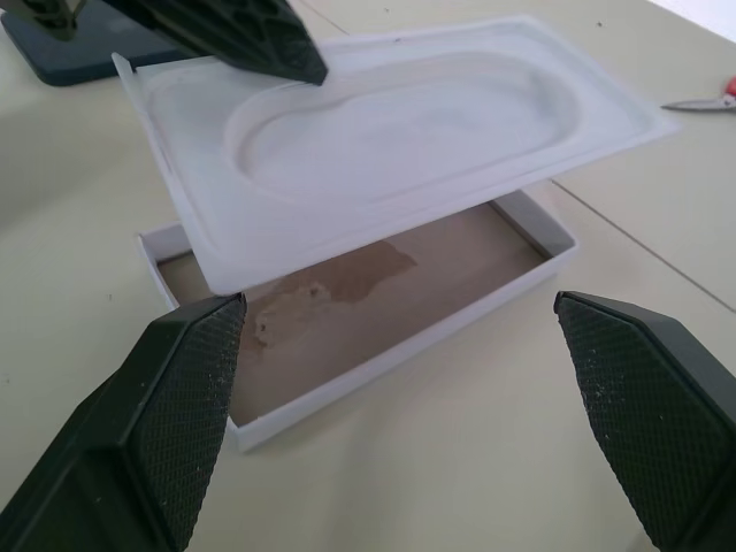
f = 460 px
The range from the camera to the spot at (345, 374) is 6.7 in.
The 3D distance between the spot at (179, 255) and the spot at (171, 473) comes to 5.7 in.
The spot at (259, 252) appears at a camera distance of 4.2 in.
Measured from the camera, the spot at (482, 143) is 6.1 in away.
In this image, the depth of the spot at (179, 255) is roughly 7.7 in.
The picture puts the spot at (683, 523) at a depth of 2.4 in.
